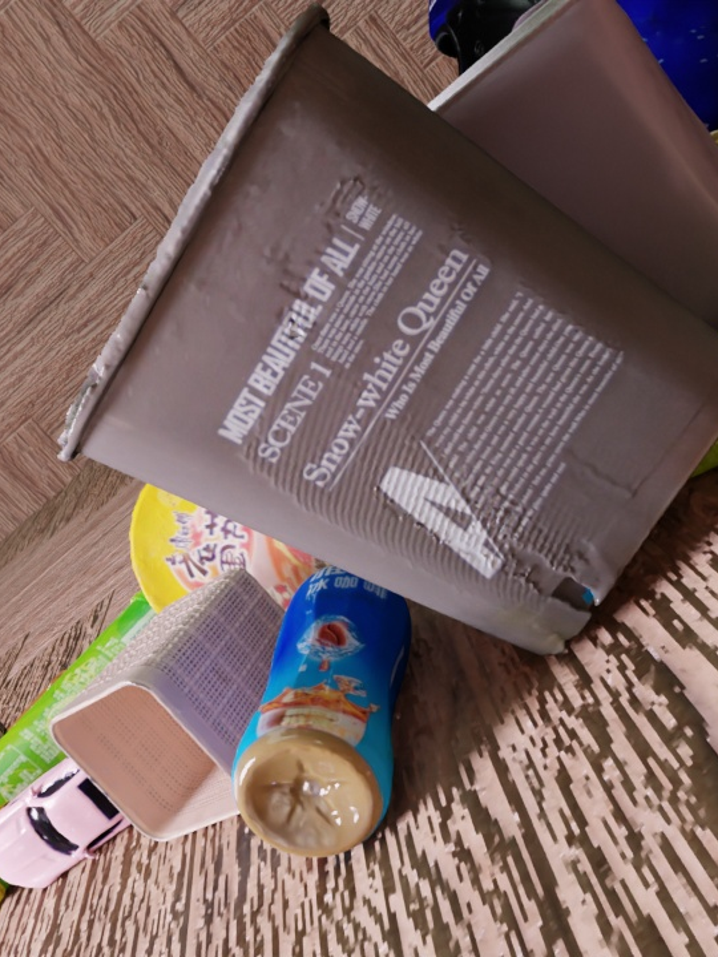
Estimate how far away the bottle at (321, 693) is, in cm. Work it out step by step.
Endpoints: (380, 586), (286, 853)
Physical span ≈ 13.4 cm
Span in pixels = sqrt((380 - 286)^2 + (853 - 586)^2) = 283 px
Focal length ≈ 1220 px
Depth = focal length * physical span / span in pixels = 1220 * 13.4 / 283 = 57.8 cm
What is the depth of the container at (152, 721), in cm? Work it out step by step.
Endpoints: (102, 792), (284, 610)
Physical span ≈ 13.7 cm
Span in pixels = sqrt((284 - 102)^2 + (792 - 610)^2) = 257 px
Depth = focal length * physical span / span in pixels = 1220 * 13.7 / 257 = 65.0 cm
